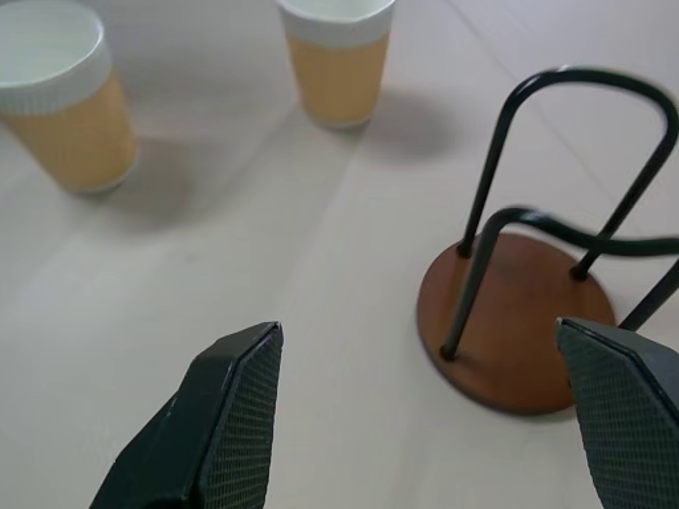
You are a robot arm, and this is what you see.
The actual distance between the spot at [386, 159] and the spot at [138, 475] is close to 282 mm.
As the crow flies, the spot at [141, 239] to the spot at [495, 320] is 194 mm.
The real-world distance between the spot at [342, 235] and the spot at [390, 206] is approximately 35 mm.
In camera coordinates, the spot at [386, 159] has a depth of 326 mm.
The picture puts the spot at [138, 475] at a depth of 63 mm.
Looking through the camera, the spot at [427, 86] is about 365 mm away.
